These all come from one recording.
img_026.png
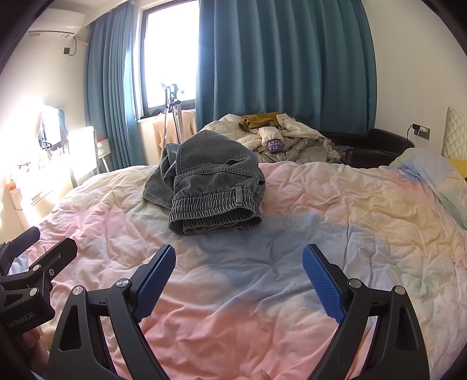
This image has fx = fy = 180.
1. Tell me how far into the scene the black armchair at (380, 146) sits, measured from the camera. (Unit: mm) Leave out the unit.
1176
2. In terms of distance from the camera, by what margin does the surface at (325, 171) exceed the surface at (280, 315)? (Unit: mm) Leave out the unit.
356
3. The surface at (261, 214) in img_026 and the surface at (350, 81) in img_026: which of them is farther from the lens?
surface at (350, 81) in img_026
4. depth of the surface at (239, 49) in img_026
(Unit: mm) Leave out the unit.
1105
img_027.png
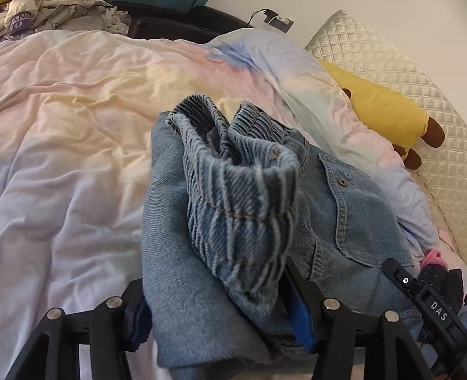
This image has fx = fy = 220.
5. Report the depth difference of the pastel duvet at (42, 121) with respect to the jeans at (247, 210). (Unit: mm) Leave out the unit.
83
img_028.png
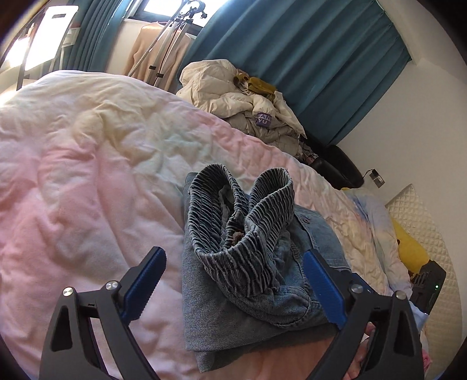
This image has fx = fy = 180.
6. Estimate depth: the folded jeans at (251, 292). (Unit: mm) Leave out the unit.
127
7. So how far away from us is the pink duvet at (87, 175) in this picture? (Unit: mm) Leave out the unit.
168
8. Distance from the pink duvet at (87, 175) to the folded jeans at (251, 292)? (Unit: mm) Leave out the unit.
226
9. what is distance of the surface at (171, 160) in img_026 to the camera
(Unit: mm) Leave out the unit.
475
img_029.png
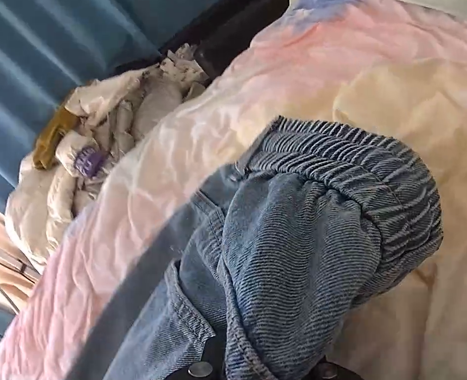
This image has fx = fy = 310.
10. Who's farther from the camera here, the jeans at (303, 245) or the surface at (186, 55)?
surface at (186, 55)
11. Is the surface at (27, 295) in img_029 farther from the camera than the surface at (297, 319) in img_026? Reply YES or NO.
YES
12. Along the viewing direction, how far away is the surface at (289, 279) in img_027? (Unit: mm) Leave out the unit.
91
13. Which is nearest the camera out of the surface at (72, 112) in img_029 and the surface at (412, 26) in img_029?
surface at (412, 26) in img_029
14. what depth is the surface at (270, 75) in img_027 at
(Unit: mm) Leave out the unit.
512
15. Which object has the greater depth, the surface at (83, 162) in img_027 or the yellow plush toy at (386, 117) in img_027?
yellow plush toy at (386, 117) in img_027
